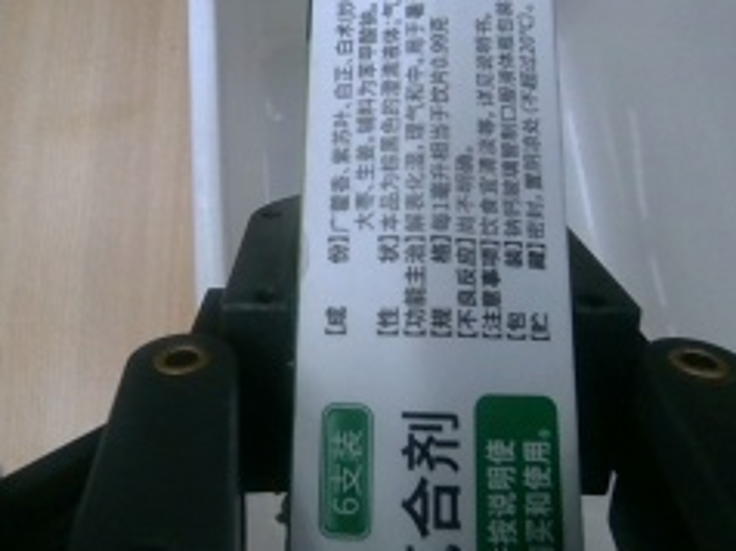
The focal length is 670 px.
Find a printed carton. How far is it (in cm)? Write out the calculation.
Position in the image: (437, 162)
Edge pixels: (304, 222), (564, 222)
Size in the image = 564 - 304 = 260 px
Real size: about 2.9 cm
Distance = focal length * real size / size in the image = 670 * 2.9 / 260 = 7.5 cm
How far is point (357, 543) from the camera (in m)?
0.067
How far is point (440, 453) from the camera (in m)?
0.068
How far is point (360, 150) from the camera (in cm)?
7.7
